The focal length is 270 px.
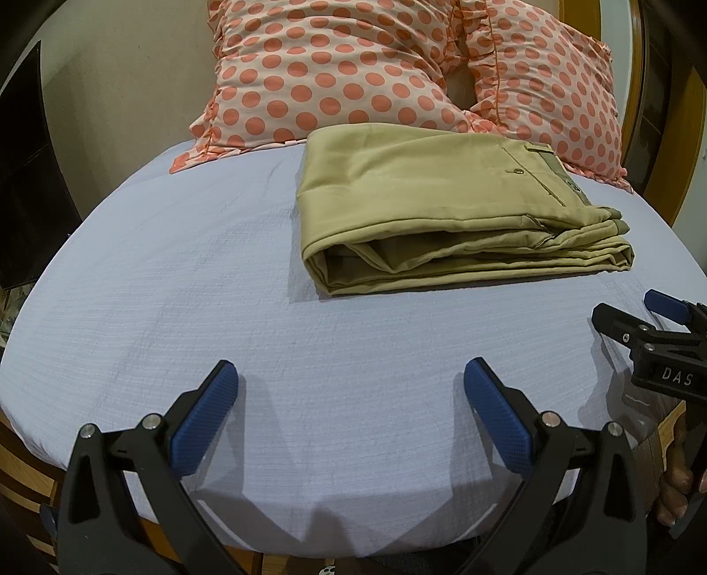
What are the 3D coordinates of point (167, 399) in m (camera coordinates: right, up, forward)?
(-0.089, -0.053, 0.101)

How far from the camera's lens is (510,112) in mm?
334

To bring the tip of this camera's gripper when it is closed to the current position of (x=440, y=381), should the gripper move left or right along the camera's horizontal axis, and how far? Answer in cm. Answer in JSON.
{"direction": "right", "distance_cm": 4.0}

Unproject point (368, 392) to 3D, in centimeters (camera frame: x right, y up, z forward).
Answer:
(0.7, -4.4, 11.1)

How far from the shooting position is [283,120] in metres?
0.308

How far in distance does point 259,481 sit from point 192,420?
39 millimetres

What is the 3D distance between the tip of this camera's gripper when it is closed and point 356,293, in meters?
0.037

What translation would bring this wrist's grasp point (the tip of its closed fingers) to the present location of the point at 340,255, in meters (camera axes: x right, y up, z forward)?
(-0.006, 0.054, 0.018)

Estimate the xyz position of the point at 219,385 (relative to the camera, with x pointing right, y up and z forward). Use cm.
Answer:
(-5.2, -3.7, 9.2)

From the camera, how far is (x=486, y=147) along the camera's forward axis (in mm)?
257

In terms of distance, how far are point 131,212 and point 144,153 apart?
41.2 cm

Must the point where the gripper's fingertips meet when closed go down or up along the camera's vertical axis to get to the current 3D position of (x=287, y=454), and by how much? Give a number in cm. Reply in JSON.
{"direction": "down", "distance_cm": 3.0}

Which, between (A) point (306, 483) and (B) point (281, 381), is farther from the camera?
(B) point (281, 381)

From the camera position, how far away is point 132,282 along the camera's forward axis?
15.3cm

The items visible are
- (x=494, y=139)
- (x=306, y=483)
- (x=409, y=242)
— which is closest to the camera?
(x=306, y=483)

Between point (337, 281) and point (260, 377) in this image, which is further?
point (337, 281)

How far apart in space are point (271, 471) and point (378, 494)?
42 millimetres

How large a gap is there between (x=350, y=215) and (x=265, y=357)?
0.274 feet

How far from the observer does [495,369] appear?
0.115m

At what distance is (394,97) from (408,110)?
2.9cm

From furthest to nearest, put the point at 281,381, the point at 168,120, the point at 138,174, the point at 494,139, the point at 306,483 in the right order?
the point at 168,120 > the point at 138,174 > the point at 494,139 > the point at 281,381 > the point at 306,483

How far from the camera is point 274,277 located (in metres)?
0.154

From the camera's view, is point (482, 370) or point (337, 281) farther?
point (337, 281)

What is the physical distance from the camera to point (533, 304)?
0.142 meters

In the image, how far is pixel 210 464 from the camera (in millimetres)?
84

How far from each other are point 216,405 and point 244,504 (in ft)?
0.140
